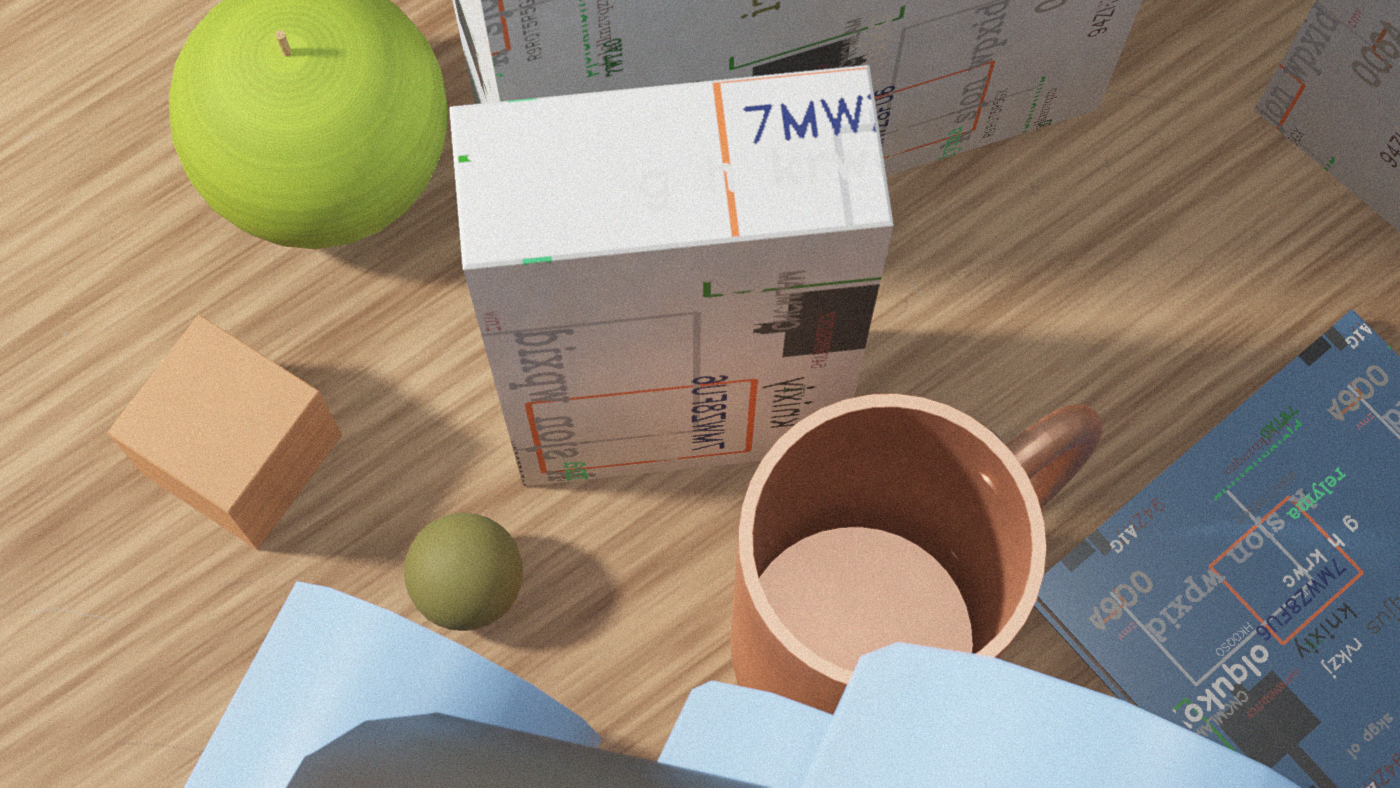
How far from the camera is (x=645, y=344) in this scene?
50.1 cm

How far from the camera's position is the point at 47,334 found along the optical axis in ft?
2.024

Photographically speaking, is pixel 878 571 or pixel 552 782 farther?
pixel 878 571

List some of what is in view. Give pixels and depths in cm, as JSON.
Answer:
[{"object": "ball", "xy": [463, 571], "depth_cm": 56.3}, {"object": "box", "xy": [672, 265], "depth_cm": 45.6}]

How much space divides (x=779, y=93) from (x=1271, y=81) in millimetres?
223

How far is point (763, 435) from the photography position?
0.581 meters

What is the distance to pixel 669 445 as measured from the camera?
0.581 metres

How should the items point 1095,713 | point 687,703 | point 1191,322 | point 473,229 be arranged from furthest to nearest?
point 1191,322 > point 473,229 > point 687,703 > point 1095,713

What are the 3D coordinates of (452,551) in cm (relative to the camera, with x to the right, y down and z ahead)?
(-6.5, 4.2, 56.4)

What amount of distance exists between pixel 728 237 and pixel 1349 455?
0.235m

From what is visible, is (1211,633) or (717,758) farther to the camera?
(1211,633)

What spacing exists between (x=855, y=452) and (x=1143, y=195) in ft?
0.521

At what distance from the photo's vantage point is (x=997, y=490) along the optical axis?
1.653 ft

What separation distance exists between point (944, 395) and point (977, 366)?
0.013m

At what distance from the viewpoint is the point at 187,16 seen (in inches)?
25.55

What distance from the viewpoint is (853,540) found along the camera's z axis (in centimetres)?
59.4

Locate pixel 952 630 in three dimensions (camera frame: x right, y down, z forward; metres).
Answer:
(0.069, 0.065, 0.586)

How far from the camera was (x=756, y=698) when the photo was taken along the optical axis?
33.6 cm
